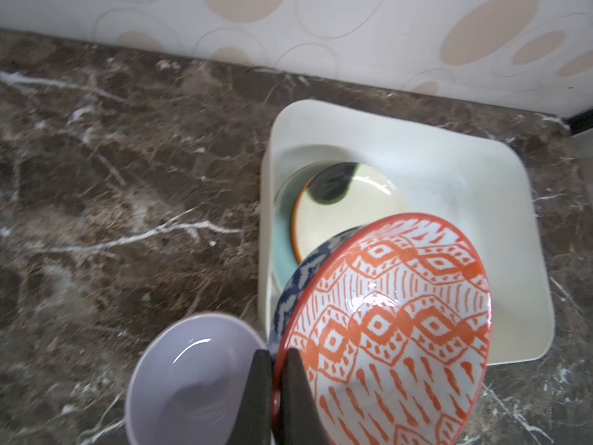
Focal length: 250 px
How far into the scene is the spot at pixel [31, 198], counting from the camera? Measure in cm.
about 22.1 centimeters

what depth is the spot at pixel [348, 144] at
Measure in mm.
about 335 millimeters

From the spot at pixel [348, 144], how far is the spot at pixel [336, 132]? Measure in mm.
about 32 millimeters

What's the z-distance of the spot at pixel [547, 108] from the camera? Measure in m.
about 0.557 meters

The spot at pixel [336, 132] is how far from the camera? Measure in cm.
about 31.1 centimeters

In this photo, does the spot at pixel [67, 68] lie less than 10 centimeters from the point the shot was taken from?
no

